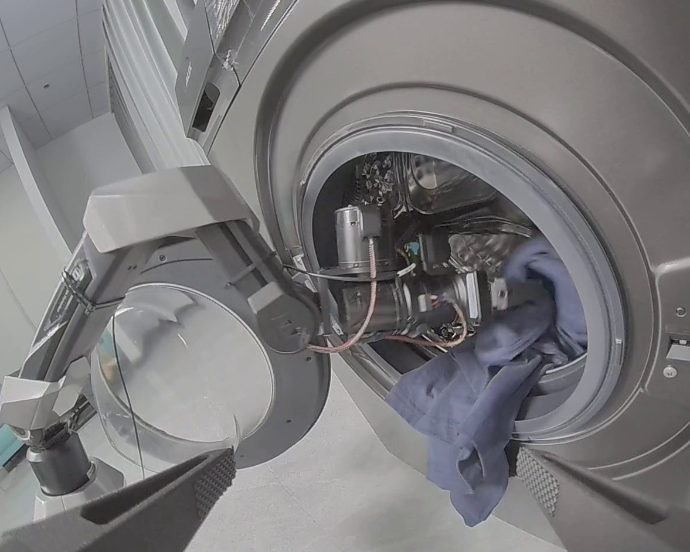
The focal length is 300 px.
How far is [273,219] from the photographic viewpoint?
384 mm

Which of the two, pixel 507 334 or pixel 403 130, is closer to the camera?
pixel 403 130

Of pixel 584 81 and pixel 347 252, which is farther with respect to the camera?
pixel 347 252

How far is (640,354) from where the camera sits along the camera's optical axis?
4.83 inches

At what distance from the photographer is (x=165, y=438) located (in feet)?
1.50

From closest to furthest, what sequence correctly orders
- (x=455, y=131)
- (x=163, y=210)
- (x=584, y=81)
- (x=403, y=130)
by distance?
(x=584, y=81) < (x=455, y=131) < (x=403, y=130) < (x=163, y=210)

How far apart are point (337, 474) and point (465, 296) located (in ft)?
2.06

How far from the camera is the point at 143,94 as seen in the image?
1.52m

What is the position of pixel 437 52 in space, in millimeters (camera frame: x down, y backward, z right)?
(-114, -131, 44)

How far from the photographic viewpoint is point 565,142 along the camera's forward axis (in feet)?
0.37

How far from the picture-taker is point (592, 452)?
179mm

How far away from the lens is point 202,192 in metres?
0.24

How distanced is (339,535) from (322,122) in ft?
2.34

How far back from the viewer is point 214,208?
24.3 cm

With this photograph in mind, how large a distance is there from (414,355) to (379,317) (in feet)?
0.55

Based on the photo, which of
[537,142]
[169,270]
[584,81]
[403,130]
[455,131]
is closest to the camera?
[584,81]

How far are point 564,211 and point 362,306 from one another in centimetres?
17.4

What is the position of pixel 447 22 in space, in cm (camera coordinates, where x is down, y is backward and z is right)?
(-12.1, -11.6, 4.5)

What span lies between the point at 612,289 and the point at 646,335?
3.7 centimetres

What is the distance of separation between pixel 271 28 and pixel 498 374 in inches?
13.75

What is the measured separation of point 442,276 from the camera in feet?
0.90

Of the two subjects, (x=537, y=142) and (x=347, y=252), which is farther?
(x=347, y=252)

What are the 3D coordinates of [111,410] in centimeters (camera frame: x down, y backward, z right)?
(21.7, -41.6, -39.8)
